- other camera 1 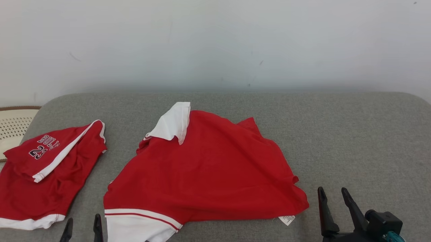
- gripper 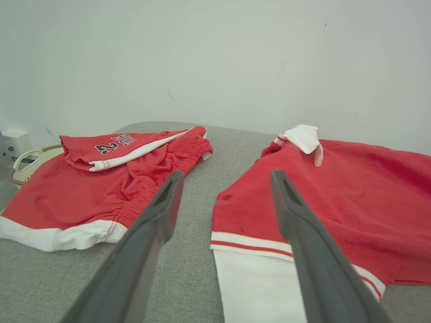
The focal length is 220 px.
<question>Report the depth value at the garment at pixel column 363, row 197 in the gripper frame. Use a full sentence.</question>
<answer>Seen from the camera, the garment at pixel column 363, row 197 in the gripper frame lies at a depth of 26.7 cm.</answer>
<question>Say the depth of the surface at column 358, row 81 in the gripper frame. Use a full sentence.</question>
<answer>The surface at column 358, row 81 in the gripper frame has a depth from the camera of 53.7 cm.</answer>
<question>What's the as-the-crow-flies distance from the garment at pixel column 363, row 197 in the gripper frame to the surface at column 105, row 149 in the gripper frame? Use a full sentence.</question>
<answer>In the real scene, the garment at pixel column 363, row 197 in the gripper frame and the surface at column 105, row 149 in the gripper frame are separated by 36.5 cm, point to point.</answer>
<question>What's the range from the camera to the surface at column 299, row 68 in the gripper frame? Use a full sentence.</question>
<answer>The range from the camera to the surface at column 299, row 68 in the gripper frame is 54.4 cm.</answer>
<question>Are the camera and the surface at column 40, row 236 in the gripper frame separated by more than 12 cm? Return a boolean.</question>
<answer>True</answer>
